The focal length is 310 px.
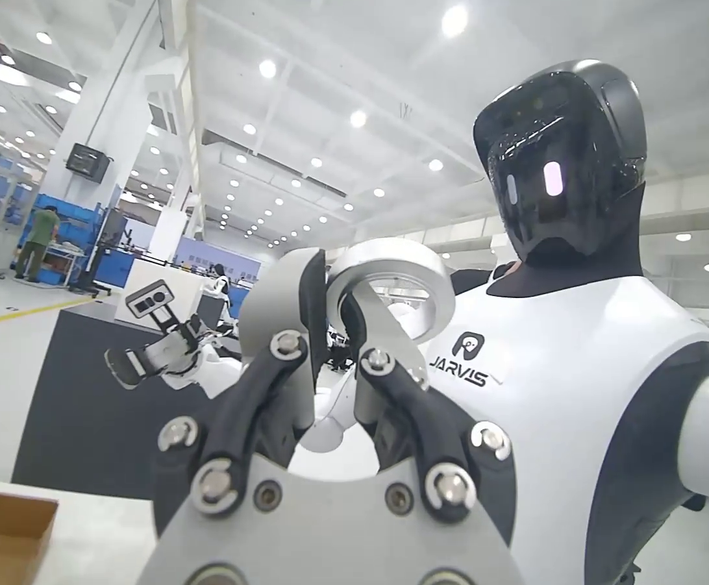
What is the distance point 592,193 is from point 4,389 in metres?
3.119

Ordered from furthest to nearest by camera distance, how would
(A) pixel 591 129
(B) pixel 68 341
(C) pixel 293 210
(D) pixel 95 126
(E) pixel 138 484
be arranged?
1. (C) pixel 293 210
2. (D) pixel 95 126
3. (E) pixel 138 484
4. (B) pixel 68 341
5. (A) pixel 591 129

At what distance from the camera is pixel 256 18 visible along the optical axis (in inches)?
155.97

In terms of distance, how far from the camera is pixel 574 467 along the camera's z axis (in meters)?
0.240

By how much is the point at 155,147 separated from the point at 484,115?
25.752 ft

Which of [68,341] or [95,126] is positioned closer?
[68,341]

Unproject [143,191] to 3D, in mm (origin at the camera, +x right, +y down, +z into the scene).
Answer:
(-4716, -2264, 6446)

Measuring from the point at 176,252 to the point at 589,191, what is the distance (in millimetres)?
7382

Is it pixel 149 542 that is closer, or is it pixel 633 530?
pixel 633 530

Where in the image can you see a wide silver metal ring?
(390, 284)

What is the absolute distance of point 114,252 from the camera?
5.744 metres

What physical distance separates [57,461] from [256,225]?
6843 millimetres

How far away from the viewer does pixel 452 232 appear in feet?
23.254

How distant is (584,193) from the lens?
33.0 centimetres

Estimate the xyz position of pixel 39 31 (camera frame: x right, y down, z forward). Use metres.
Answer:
(-5.246, -4.355, 4.134)

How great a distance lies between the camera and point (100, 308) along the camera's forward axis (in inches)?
45.68

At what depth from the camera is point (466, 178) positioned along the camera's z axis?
589.4 centimetres

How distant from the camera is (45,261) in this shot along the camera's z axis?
4.830 meters
